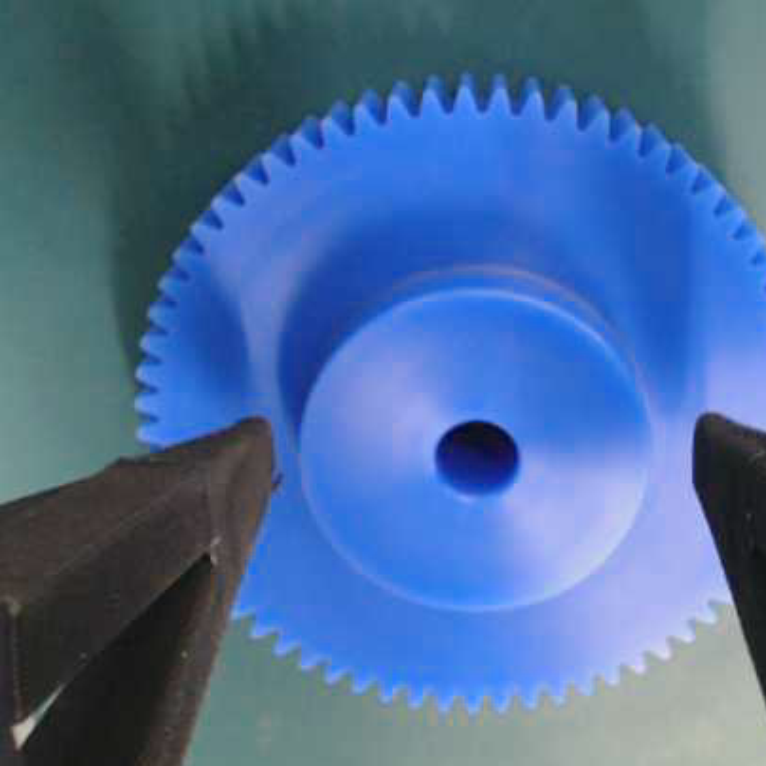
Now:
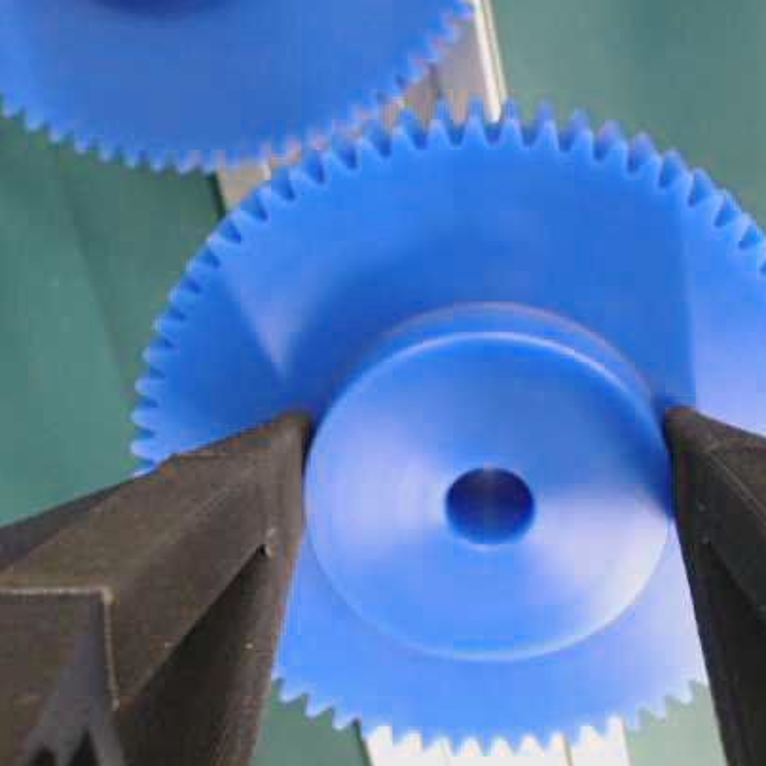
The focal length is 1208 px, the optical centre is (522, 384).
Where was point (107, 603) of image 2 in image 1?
on the gripper
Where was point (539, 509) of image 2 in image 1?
moved
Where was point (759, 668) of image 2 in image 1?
on the gripper
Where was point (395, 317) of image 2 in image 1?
moved
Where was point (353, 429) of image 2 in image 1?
moved
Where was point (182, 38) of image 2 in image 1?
out of view
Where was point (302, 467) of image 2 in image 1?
moved
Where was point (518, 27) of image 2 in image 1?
out of view
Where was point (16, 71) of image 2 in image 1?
out of view
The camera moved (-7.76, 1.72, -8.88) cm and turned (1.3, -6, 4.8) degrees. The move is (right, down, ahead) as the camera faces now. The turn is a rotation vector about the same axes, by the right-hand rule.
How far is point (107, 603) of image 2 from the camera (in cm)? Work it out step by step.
Same point in image 1: it moves with the camera, so can't triangulate
Depth by eye ≈ 9.9 cm
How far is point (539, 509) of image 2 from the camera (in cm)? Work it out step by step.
Same point in image 1: it moved, so can't triangulate
Depth by eye ≈ 15.8 cm
